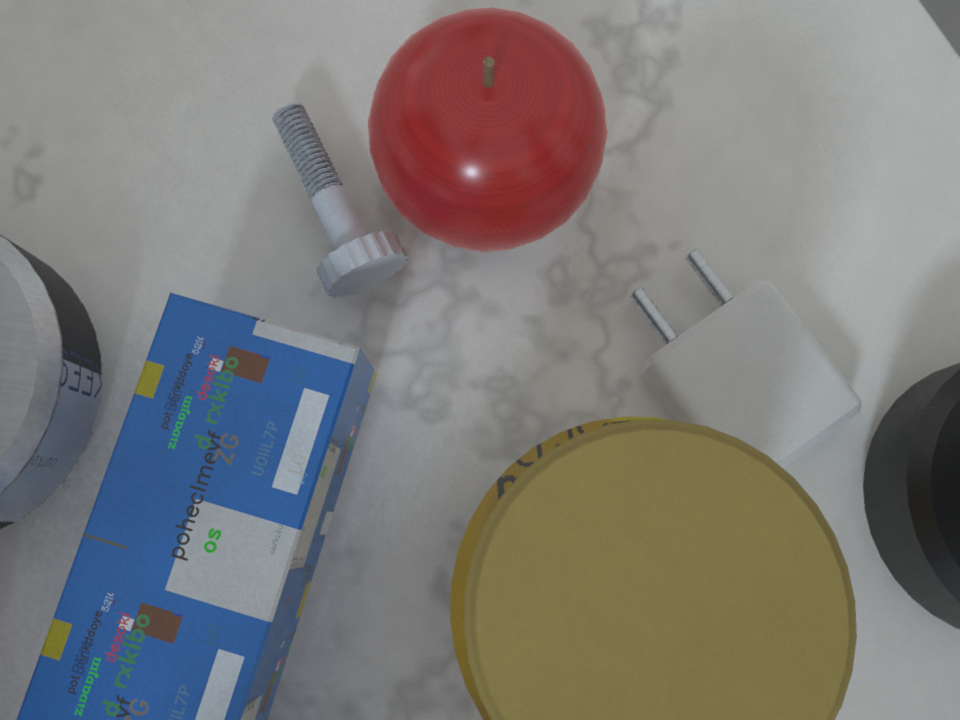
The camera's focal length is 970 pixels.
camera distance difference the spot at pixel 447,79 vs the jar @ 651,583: 3.0 in.
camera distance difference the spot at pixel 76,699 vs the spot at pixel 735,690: 2.8 in.
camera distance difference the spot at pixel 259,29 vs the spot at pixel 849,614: 5.5 in.
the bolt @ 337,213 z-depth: 10.3 in.
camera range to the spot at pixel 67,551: 10.3 in.
